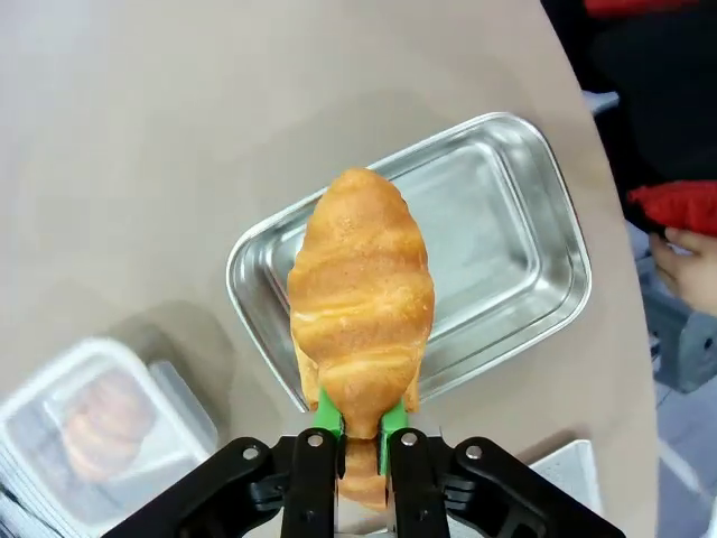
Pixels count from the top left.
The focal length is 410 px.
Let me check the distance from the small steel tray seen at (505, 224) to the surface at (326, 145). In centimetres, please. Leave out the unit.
12.3
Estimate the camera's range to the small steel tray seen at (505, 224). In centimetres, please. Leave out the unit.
24.7
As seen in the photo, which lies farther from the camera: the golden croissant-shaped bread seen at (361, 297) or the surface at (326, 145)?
surface at (326, 145)
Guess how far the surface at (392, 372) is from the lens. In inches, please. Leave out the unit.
4.5
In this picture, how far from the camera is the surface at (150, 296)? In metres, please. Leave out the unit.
0.257
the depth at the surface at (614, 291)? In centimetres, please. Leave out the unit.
26.8
